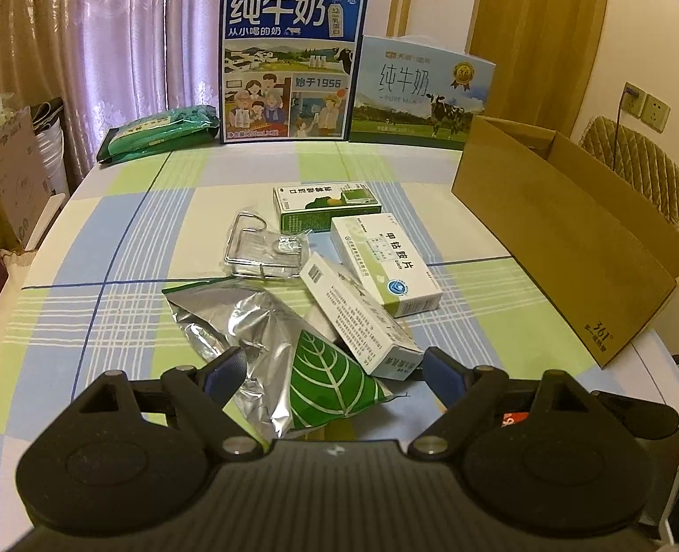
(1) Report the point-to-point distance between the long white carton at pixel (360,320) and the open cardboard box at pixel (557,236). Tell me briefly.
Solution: Roughly 25.2 centimeters.
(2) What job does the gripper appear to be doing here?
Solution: Picking up a small carton from the table
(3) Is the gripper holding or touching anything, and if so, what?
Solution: It seems to be gripping a white carton
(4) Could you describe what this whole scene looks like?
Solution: A table with a blue, green and white checked cloth holds small white and green boxes, a silver and green foil bag, and a clear packet with a metal wire item. Two large milk cartons and a green pack stand at the back, with an open brown cardboard box on the right. Behind the table are pale curtains and a wall with sockets, and a black gripper fills the bottom of the view.
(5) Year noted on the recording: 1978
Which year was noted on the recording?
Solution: 1978
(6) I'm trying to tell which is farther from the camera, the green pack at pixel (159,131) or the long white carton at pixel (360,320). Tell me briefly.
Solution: Farther: the green pack
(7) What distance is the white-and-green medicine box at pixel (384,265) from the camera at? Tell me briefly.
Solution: The depth is 30.1 centimeters.
